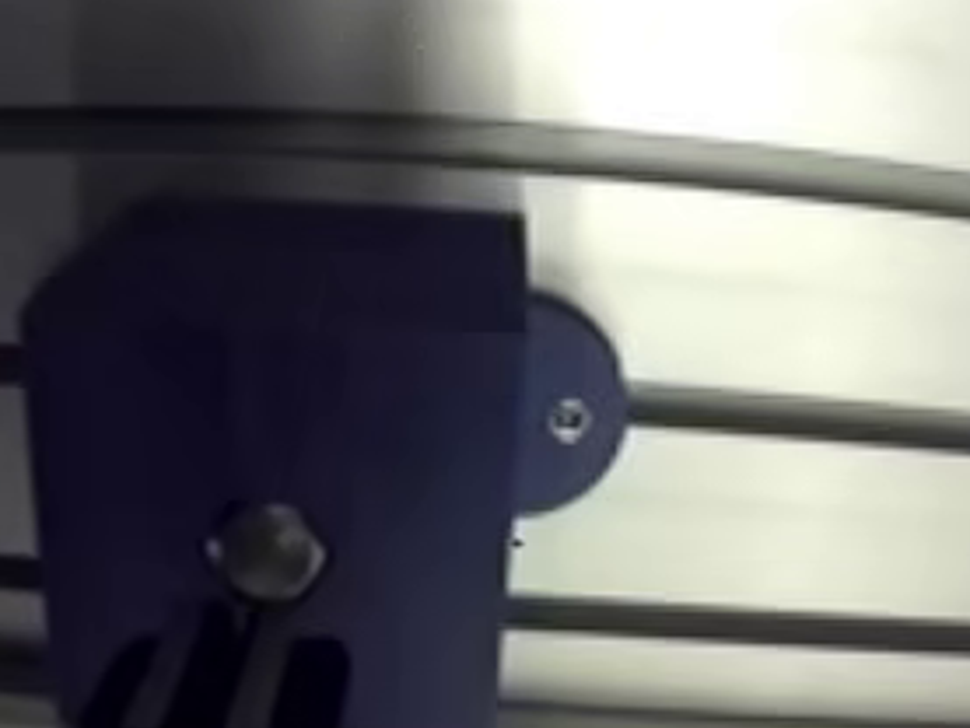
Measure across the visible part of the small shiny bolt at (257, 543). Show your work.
Real size ≈ 1.6 cm
Opposite edges: (231, 517), (306, 591)
Apparent size = √((306 - 231)² + (591 - 517)²) = 105 px
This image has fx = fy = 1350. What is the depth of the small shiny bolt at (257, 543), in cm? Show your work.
Depth = focal length × real size / apparent size = 1350 × 1.6 / 105 = 20.6 cm
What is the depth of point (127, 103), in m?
0.239
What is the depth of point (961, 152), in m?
0.239
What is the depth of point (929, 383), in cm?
26.1
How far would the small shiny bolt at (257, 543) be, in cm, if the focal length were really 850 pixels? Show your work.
Depth = focal length × real size / apparent size = 850 × 1.6 / 105 = 13.0 cm
